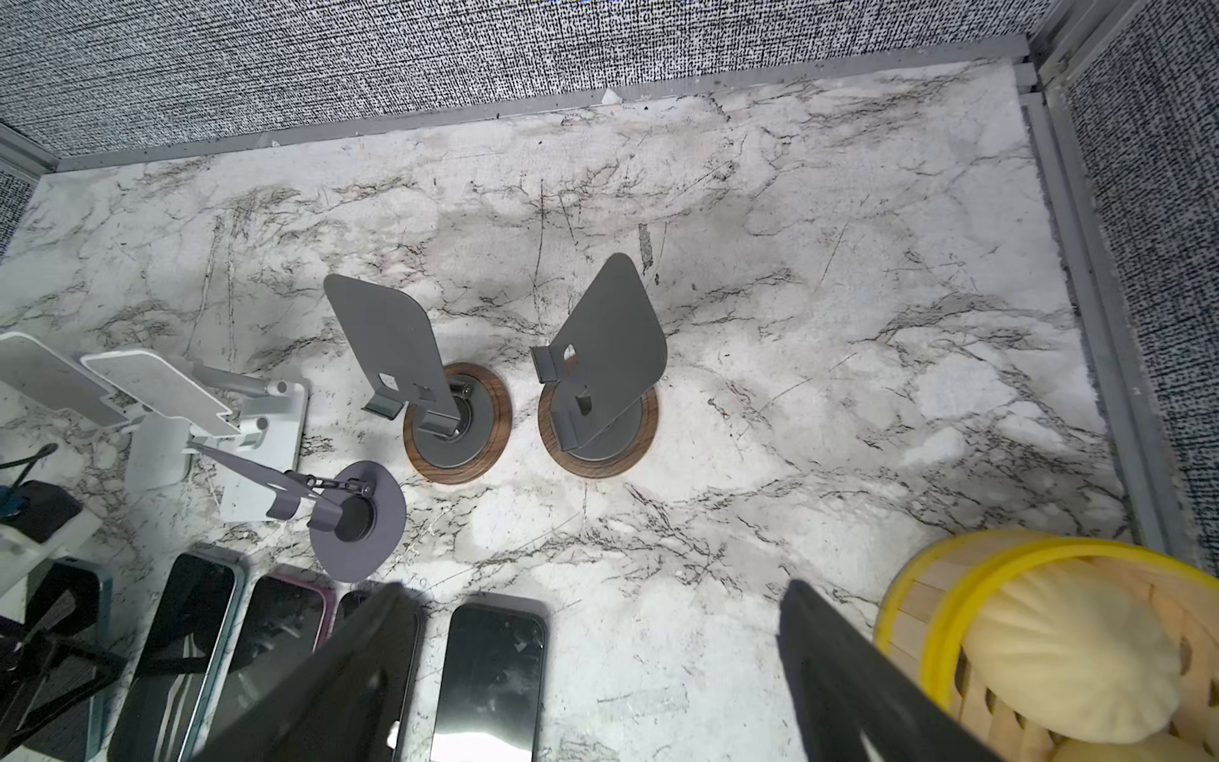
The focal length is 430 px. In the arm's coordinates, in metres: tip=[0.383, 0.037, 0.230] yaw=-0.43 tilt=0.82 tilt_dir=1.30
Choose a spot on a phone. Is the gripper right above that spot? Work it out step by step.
Phone: pixel (489, 705)
Spot straight below the gripper: (650, 559)
Gap right in the picture ≈ -0.111 m
Gap up in the picture ≈ -0.086 m
Picture right, in the arm's axes = (cos(yaw), sin(yaw)) = (cos(-0.43), sin(-0.43)) = (0.909, -0.417)
Picture up, in the arm's axes = (-sin(yaw), cos(yaw)) = (0.417, 0.909)
Move = gap right * picture right + gap up * picture up = -0.111 * (0.909, -0.417) + (-0.086) * (0.417, 0.909) = (-0.137, -0.032) m
New position = tip + move = (0.383, 0.037) + (-0.137, -0.032) = (0.246, 0.005) m
Length of the move = sqrt((-0.137)^2 + (-0.032)^2) = 0.141 m
Lined up (within 0.02 m)? 0.141 >= 0.02, so no
